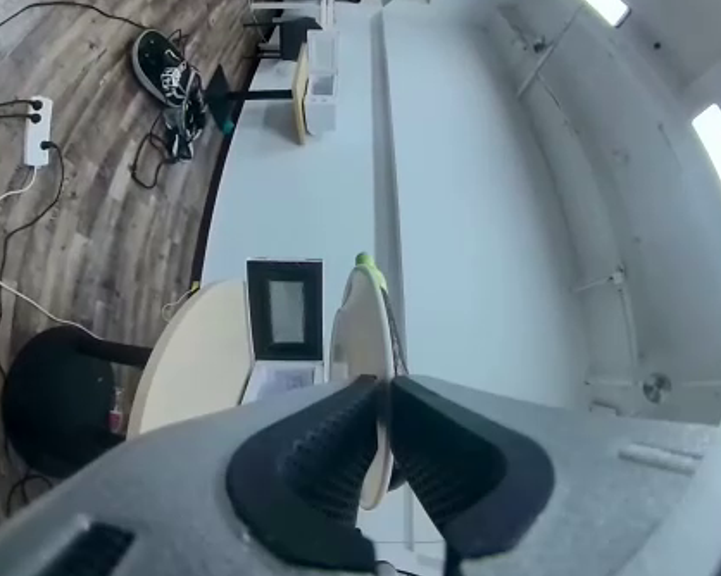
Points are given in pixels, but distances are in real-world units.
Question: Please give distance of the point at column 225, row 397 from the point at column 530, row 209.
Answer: 8.1 feet

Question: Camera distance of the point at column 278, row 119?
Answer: 6.7 feet

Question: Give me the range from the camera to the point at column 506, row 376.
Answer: 5.5 feet

